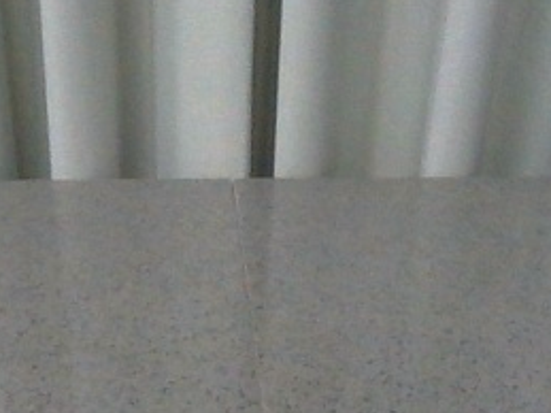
**How far does the point at 309,5 lie from the point of view of this shot, in mm? Just the number.**
649

**How far does the point at 54,188 lie from the point of view of this shot, in mm? Just the number.**
631

**How far does the point at 318,248 lie from the point of view of this shot, in mm? Just the number.**
559

**How far does the point at 479,1 lie from the point of view of this shot, in mm? Just the number.**
661

